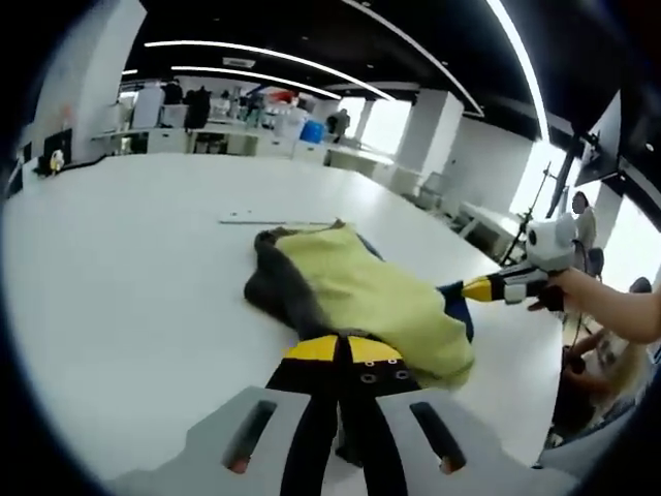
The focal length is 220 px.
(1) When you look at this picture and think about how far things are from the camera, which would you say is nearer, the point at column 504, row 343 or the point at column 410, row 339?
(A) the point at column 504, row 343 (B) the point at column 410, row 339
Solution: B
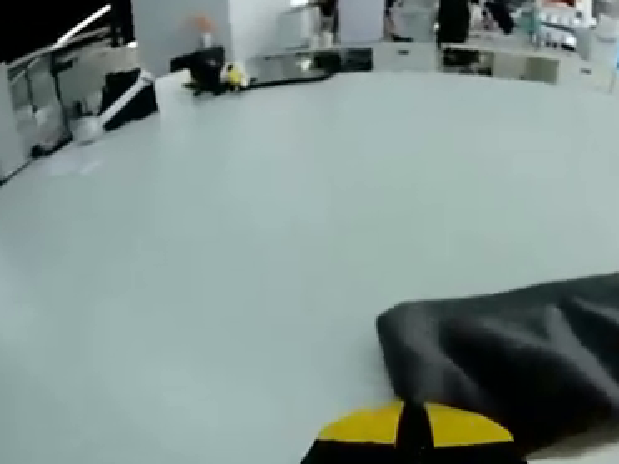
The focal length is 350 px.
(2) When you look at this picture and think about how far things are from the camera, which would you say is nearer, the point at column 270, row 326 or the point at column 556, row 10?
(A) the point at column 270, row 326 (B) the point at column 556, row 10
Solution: A
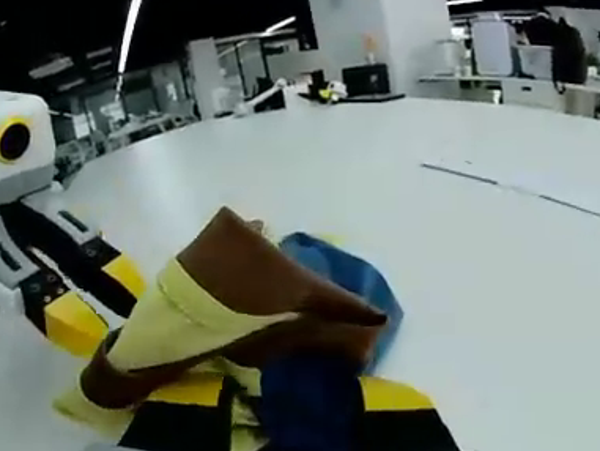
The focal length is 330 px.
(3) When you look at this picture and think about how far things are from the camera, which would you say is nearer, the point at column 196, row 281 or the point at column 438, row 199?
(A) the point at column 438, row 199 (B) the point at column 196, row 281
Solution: B
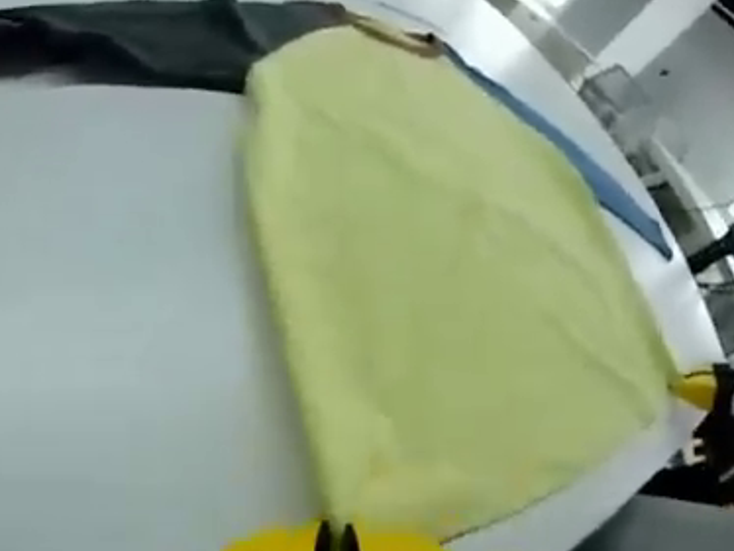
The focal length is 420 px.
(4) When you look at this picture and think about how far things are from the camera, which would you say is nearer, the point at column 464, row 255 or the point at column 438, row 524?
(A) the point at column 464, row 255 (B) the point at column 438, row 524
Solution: B
